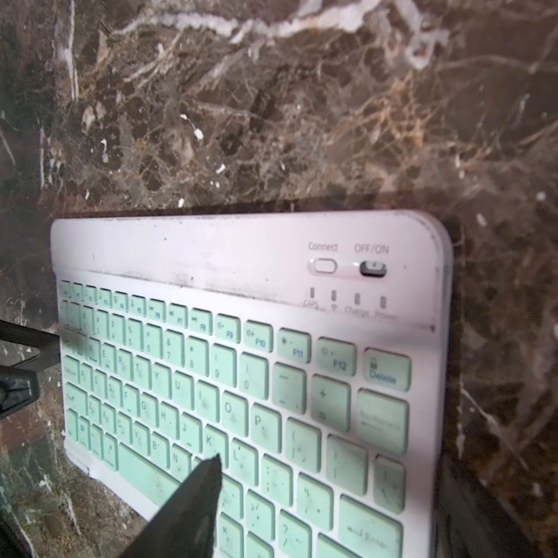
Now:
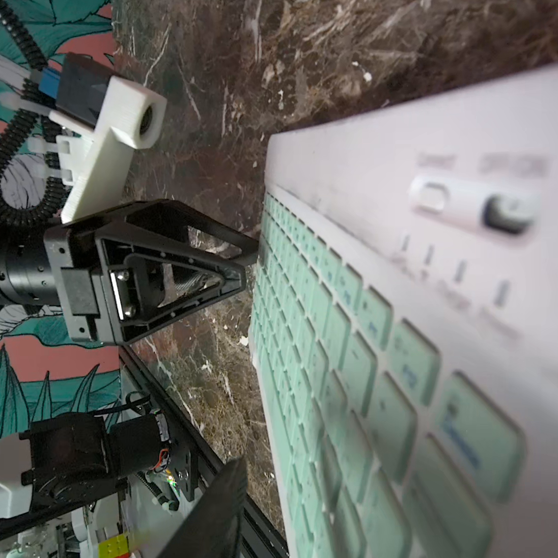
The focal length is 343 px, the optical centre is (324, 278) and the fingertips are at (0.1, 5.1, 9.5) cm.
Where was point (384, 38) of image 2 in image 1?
[212, 90]
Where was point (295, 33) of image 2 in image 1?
[114, 71]
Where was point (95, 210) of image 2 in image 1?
out of view
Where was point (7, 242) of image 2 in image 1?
out of view
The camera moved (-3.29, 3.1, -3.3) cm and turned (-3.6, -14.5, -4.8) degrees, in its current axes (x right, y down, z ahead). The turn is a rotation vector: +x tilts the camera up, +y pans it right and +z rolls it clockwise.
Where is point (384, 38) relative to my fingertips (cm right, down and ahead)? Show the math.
Match in image 1: (212, 90)
Lens distortion: small
Corrected for the turn = (212, 90) rotated by (3.6, 14.5, 4.8) degrees = (317, 65)
Parallax in x = 317 - 384 = -67 px
Pixels from centre = 317 - 324 = -7 px
Depth = (focal length * move right - pixels from centre * move ahead) / parallax = (343 * (-3.29) - (-7) * (-3.3)) / (-67) = (-1128.47 - 23.1) / (-67) = -1151.57 / (-67) = 17.2 cm
Right of the camera ≈ 3.0 cm
Down from the camera ≈ -11.3 cm
From the fingertips = (right, down, depth) - fingertips = (3.0, -11.3, 17.2) - (0.1, 5.1, 9.5) = (2.9, -16.4, 7.7) cm
Between the fingers? no
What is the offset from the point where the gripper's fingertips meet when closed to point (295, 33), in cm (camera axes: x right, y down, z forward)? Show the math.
Match in image 1: (114, 71)
Lens distortion: small
Corrected for the turn = (114, 71) rotated by (3.6, 14.5, 4.8) degrees = (230, 52)
Parallax in x = 230 - 295 = -65 px
Pixels from centre = 230 - 324 = -94 px
Depth = (focal length * move right - pixels from centre * move ahead) / parallax = (343 * (-3.29) - (-94) * (-3.3)) / (-65) = (-1128.47 - 310.2) / (-65) = -1438.67 / (-65) = 22.1 cm
Right of the camera ≈ -1.9 cm
Down from the camera ≈ -14.7 cm
From the fingertips = (right, down, depth) - fingertips = (-1.9, -14.7, 22.1) - (0.1, 5.1, 9.5) = (-2.0, -19.8, 12.6) cm
Between the fingers? no
